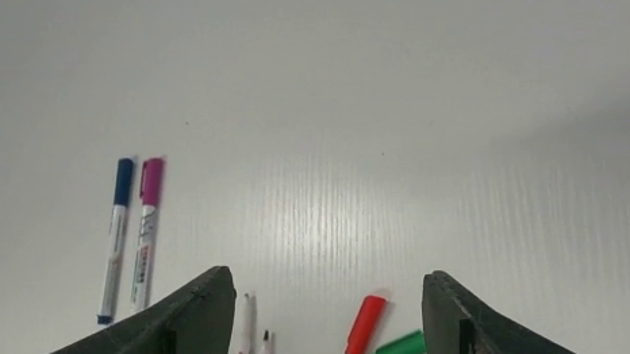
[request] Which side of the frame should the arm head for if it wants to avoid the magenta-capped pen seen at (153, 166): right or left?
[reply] right
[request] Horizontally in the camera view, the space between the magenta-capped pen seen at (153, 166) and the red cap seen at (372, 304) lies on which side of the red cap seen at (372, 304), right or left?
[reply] left
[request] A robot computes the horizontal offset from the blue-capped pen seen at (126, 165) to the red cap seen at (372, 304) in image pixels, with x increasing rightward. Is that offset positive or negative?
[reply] positive
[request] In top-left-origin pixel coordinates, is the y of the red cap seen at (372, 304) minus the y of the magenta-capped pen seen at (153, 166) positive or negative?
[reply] positive
